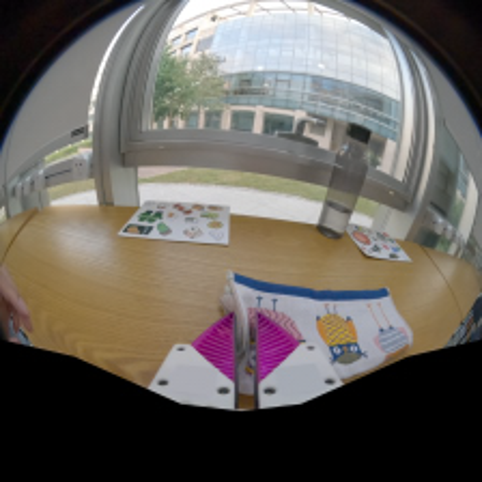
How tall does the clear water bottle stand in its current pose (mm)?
Its top is 238 millimetres up.

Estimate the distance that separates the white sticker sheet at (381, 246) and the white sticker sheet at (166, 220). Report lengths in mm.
Close to 515 millimetres.

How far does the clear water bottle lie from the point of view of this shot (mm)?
The depth is 306 millimetres.

